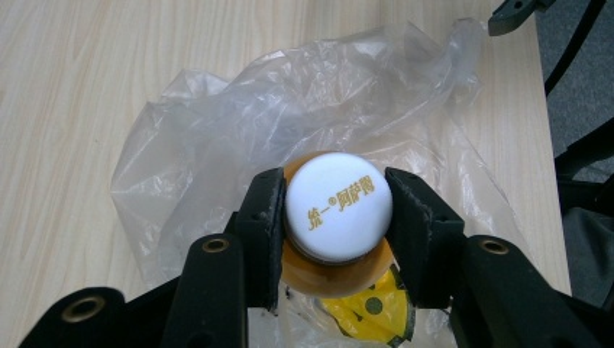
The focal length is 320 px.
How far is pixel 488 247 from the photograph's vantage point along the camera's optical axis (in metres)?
0.069

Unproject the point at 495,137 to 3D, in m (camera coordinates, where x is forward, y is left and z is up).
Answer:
(0.267, -0.161, 0.032)

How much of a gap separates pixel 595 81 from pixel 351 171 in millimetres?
1297

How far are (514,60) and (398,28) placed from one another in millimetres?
118

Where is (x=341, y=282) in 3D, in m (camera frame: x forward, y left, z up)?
(0.100, -0.011, -0.034)

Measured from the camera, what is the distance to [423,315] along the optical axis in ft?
0.753

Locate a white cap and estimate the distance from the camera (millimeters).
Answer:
[338, 202], 92 millimeters

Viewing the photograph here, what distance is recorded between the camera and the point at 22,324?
0.230 metres

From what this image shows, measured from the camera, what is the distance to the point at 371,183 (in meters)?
0.095

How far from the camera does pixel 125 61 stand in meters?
0.286

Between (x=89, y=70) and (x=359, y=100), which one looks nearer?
(x=359, y=100)

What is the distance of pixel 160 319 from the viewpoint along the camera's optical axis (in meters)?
0.063

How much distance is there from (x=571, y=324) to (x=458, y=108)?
250 millimetres

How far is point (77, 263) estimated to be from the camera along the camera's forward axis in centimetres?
24.1

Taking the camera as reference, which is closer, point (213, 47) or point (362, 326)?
point (362, 326)

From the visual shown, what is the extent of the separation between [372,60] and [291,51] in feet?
0.213

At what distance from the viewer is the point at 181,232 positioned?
0.158 m

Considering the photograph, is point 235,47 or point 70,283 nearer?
point 70,283
